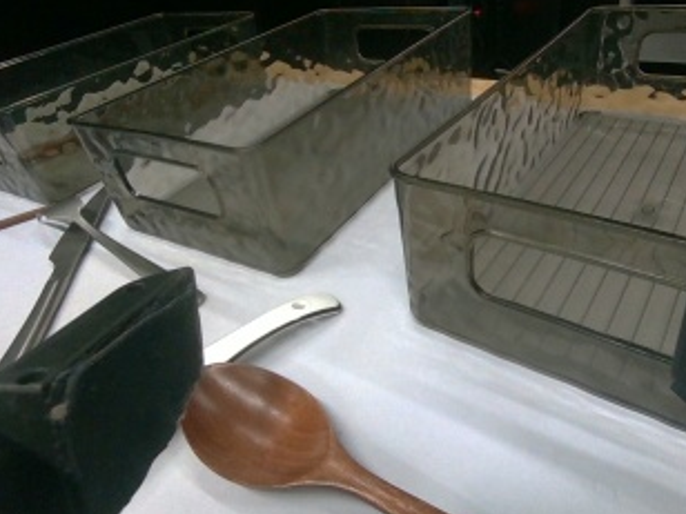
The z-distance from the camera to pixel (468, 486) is 6.2 in.
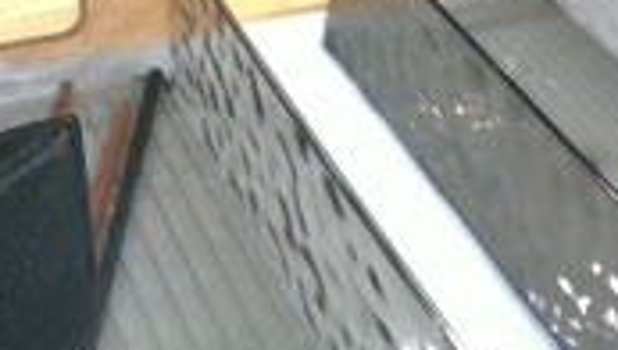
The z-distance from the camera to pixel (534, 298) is 11.2 in.
